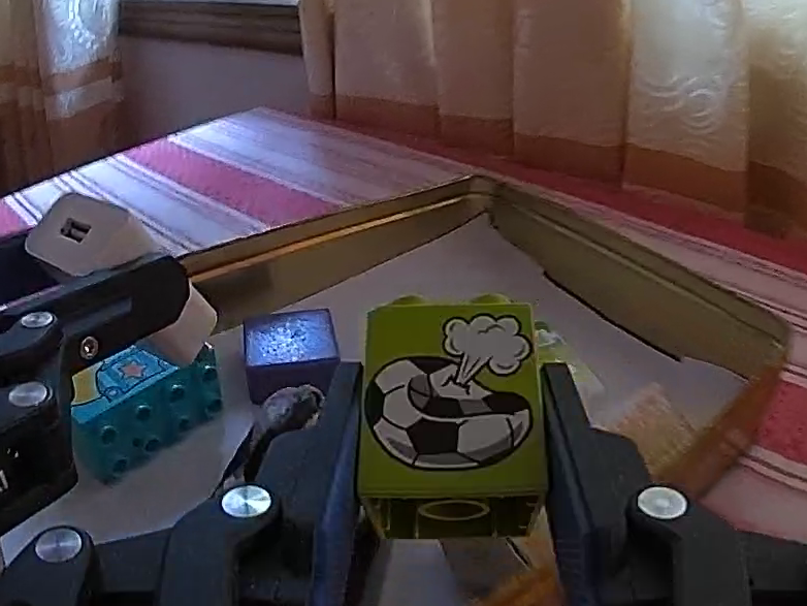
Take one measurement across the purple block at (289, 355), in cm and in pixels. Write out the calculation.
Actual size: about 3.8 cm
Edge pixels: (244, 362), (337, 349)
Size in pixels = sqrt((337 - 244)^2 + (362 - 349)^2) = 94 px
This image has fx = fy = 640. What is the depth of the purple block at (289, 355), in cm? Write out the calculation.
Depth = focal length * actual size / size in pixels = 640 * 3.8 / 94 = 25.9 cm
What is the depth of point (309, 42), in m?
0.589
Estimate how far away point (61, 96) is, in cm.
77.4
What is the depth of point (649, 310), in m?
0.282
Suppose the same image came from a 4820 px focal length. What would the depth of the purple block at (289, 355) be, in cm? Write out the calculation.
Depth = focal length * actual size / size in pixels = 4820 * 3.8 / 94 = 194.9 cm
